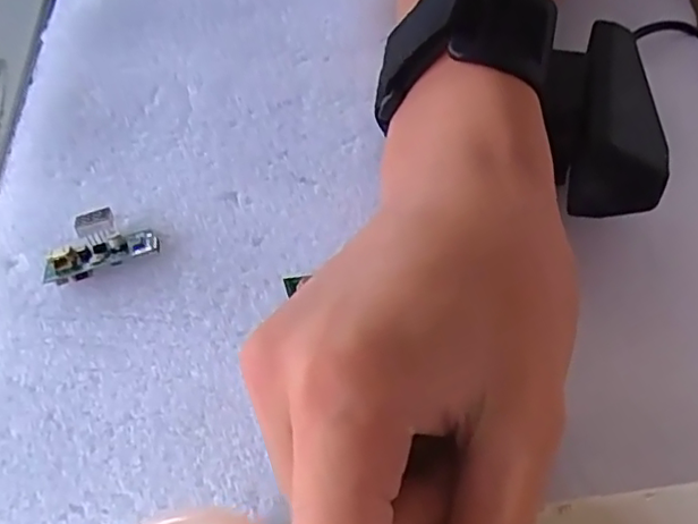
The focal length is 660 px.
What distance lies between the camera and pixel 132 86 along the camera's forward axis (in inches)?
10.86

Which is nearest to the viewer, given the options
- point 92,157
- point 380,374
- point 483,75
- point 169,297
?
point 380,374

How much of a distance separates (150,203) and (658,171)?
0.18 m

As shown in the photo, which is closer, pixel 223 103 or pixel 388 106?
pixel 388 106

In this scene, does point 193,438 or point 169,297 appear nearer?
point 193,438

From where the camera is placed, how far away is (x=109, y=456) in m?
0.21

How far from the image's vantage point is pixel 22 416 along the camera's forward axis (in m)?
0.22

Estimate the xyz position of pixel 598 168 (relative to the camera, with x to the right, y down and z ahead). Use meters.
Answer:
(0.077, -0.029, 0.202)

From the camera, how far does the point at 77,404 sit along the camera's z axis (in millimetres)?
216

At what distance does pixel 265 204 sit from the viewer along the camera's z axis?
24.4cm

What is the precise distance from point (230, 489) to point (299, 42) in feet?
0.59

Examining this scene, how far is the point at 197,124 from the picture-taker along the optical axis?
0.27m

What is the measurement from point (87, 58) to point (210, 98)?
0.06 meters

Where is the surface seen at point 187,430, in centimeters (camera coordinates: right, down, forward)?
(-5.1, 5.3, 20.9)

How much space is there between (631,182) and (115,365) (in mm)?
176

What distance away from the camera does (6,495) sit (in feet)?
0.67

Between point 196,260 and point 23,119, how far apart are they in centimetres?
10.1

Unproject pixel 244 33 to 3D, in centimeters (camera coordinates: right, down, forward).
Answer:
(-4.5, -9.8, 28.7)

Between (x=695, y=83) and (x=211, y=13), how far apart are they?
205 mm

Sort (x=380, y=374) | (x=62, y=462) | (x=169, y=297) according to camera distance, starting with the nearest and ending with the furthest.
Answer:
(x=380, y=374) < (x=62, y=462) < (x=169, y=297)

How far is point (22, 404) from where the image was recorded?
0.715 feet

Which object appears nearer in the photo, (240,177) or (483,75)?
(483,75)

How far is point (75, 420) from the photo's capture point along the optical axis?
0.700 ft
